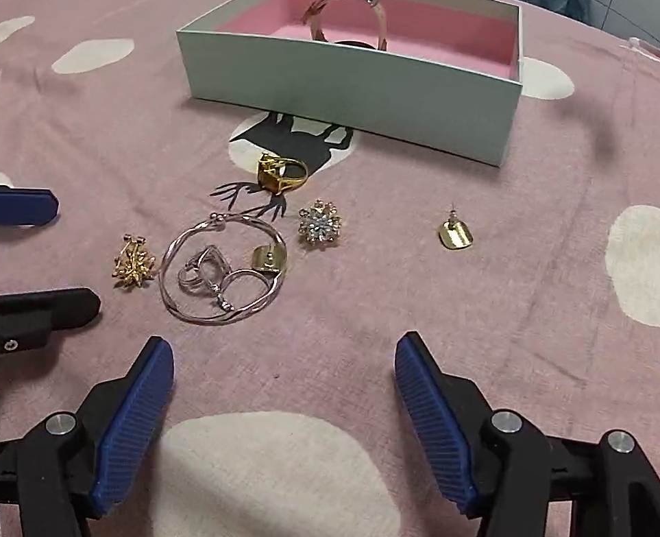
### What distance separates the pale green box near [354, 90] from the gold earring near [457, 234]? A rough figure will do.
91 mm.

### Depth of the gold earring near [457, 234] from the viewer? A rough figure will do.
170 mm.

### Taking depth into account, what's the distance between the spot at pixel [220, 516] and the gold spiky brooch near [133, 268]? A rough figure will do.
101 mm.

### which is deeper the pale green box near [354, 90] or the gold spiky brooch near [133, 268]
The pale green box.

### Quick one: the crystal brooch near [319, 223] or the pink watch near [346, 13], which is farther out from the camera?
The pink watch.

